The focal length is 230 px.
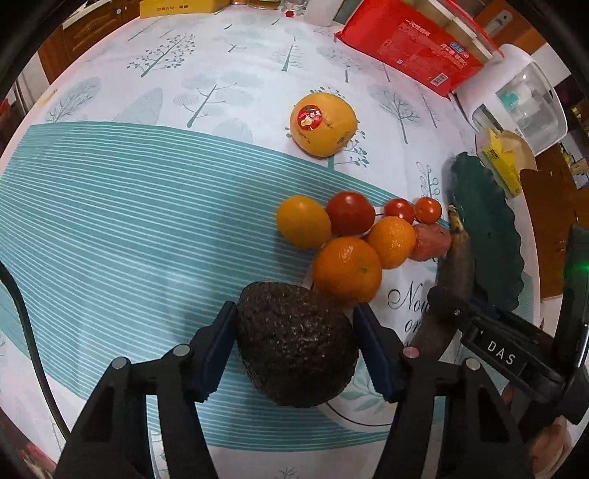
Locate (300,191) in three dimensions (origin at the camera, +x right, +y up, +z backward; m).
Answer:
(0.005, 0.043, -0.164)

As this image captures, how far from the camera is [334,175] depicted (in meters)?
0.176

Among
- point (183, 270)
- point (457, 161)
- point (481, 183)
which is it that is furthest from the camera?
point (457, 161)

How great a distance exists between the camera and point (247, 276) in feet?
0.455

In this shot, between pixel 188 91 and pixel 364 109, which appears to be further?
pixel 364 109

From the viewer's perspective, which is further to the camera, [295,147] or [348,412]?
[295,147]

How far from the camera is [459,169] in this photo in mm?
203

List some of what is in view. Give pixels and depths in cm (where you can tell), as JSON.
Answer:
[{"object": "white appliance", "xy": [522, 95]}, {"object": "large yellow citrus", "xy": [323, 123], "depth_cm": 13.8}, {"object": "dark avocado", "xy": [296, 342], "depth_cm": 8.1}, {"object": "red package", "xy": [412, 44]}]

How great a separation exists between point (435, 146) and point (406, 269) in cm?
20.2

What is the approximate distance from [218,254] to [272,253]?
3.5cm

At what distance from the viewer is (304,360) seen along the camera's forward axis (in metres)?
0.078

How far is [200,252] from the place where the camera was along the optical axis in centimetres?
13.4

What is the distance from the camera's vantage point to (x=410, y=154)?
0.717ft

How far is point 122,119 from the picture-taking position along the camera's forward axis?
0.135 meters

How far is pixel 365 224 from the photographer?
14.8cm

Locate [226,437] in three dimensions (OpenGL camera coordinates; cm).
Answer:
(-4.4, -12.5, -10.7)

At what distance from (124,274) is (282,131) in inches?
6.44

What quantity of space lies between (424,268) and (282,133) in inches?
6.82
